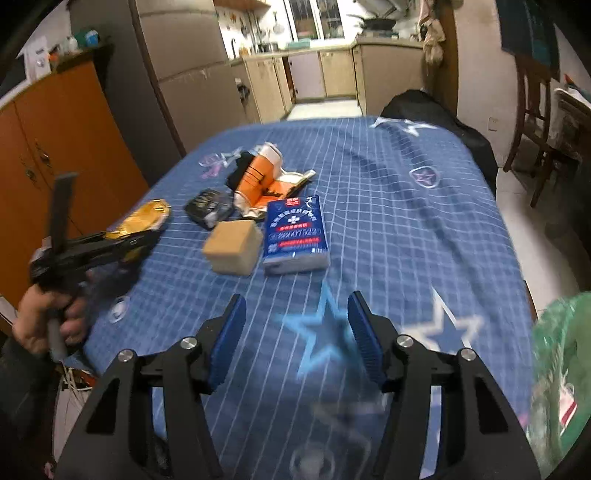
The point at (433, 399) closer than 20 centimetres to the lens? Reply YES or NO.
YES.
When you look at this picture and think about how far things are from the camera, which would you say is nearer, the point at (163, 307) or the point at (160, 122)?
point at (163, 307)
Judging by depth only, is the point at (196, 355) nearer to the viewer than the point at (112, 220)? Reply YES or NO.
YES.
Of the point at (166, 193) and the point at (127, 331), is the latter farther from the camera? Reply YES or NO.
NO.
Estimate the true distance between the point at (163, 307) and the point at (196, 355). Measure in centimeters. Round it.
15
